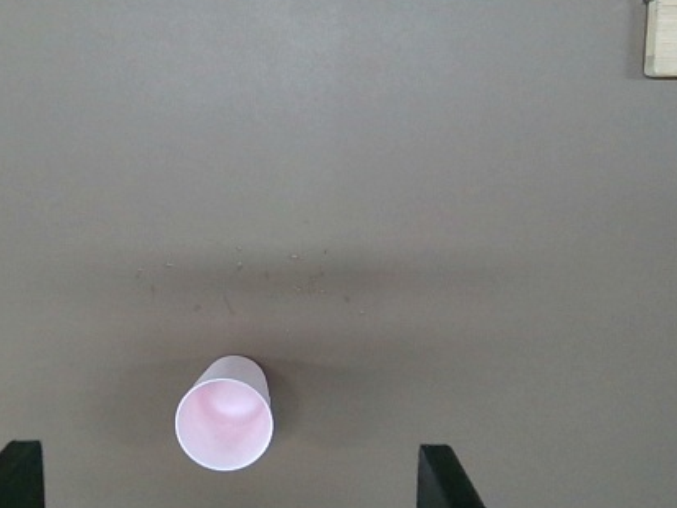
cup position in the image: 227,418
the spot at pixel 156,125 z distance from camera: 529 millimeters
